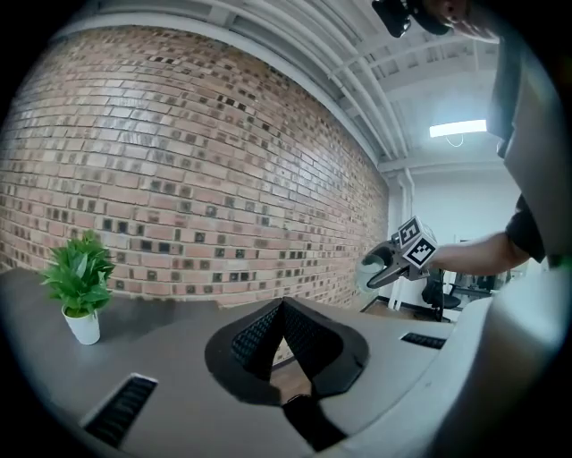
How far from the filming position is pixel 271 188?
2.388 feet

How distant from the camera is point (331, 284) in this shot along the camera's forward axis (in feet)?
3.724

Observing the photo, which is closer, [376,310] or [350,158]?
[350,158]

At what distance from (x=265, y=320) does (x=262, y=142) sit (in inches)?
31.95

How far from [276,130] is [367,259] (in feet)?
2.764

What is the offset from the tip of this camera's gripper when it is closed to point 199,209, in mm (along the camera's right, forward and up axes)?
(-376, 409, 130)

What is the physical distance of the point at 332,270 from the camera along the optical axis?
112.6cm

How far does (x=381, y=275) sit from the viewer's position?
0.274m

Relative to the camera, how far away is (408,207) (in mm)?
1910

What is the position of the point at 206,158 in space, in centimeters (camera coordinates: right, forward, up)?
(-35.3, 51.7, 30.9)

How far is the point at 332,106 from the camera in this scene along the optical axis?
1083 millimetres

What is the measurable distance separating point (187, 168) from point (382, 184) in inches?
109.91

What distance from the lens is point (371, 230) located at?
170.0cm

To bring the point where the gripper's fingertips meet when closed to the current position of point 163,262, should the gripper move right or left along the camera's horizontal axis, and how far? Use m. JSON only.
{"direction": "left", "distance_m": 0.510}

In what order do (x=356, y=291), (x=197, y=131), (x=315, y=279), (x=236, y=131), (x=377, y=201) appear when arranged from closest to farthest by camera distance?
(x=197, y=131) → (x=236, y=131) → (x=315, y=279) → (x=356, y=291) → (x=377, y=201)

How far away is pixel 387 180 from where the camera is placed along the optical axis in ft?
7.489

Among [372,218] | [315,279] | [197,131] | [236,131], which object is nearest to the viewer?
[197,131]

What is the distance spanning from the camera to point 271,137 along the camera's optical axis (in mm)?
706

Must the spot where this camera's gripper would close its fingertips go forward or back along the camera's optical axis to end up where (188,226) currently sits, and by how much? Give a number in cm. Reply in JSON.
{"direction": "forward", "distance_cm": 38.3}

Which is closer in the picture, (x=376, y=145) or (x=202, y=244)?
(x=202, y=244)

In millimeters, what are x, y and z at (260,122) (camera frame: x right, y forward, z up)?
(-145, 659, 605)

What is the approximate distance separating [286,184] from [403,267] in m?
0.701

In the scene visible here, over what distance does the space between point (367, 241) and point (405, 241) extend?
5.339 ft

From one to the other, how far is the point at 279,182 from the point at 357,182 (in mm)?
1103

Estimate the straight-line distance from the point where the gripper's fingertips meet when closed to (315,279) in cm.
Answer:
98.1

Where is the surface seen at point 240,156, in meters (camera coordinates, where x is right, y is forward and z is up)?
(-0.224, 0.611, 0.358)

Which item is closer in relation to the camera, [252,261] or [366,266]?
[366,266]
